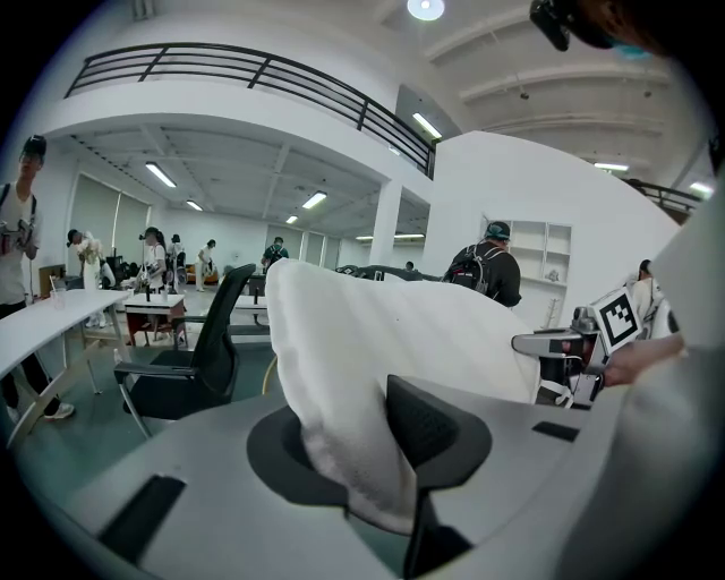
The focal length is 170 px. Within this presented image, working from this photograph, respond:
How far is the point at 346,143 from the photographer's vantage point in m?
1.634

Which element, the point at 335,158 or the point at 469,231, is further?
the point at 469,231

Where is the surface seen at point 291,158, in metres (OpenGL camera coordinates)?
(-1.074, 1.982, -2.085)

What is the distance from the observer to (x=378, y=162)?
192.5 centimetres

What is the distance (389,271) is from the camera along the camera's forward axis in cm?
166.4

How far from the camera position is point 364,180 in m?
2.664

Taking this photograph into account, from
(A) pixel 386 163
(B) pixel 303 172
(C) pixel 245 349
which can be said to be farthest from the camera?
(B) pixel 303 172

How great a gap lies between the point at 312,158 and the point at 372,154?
0.925 meters

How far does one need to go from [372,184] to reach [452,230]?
160.3 cm

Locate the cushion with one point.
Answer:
(385,330)

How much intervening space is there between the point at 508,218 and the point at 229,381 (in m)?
2.849

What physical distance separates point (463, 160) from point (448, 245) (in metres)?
1.403

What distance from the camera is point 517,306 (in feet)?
5.105

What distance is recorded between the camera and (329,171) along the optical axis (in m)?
2.460

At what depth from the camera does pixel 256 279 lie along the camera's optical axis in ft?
12.018

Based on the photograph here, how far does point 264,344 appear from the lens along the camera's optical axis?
1.806 metres

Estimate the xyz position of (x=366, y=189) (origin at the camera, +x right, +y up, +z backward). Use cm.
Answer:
(5.6, 192.1, -300.1)
